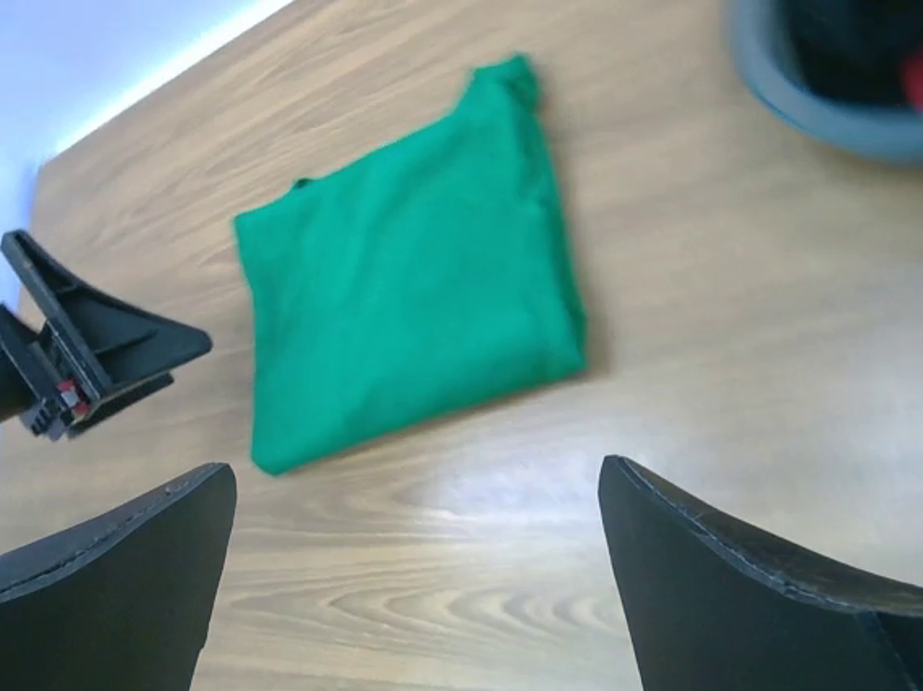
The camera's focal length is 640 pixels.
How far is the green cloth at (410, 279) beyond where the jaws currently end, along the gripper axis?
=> About 223 millimetres
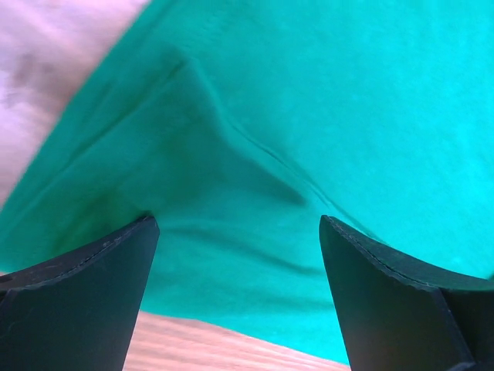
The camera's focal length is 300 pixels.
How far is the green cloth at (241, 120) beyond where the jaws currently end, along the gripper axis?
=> About 36 millimetres
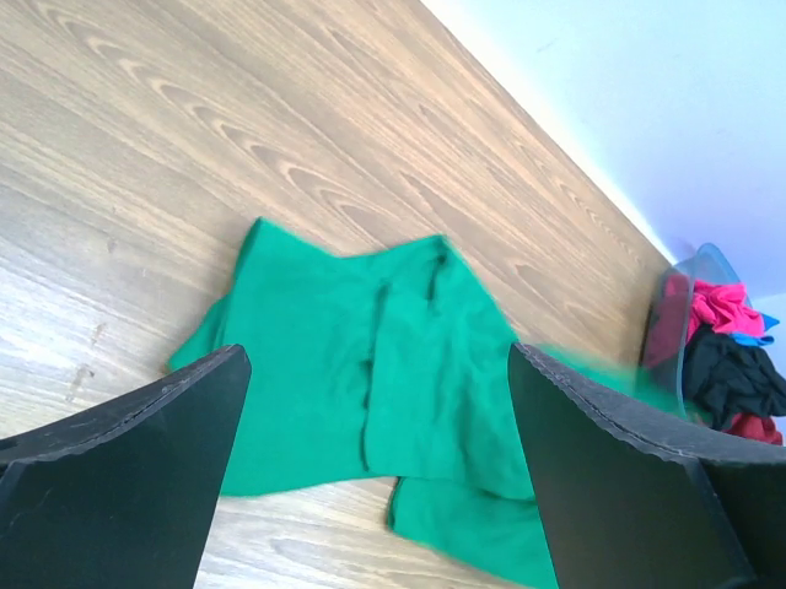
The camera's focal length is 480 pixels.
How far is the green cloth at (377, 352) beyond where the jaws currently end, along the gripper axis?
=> About 157 millimetres
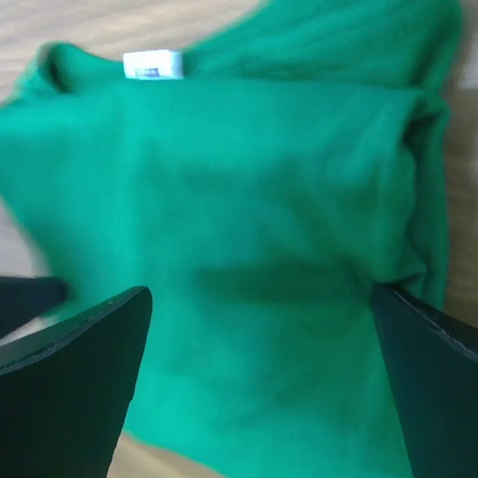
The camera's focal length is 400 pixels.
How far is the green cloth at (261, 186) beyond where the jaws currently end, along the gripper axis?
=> About 30 millimetres
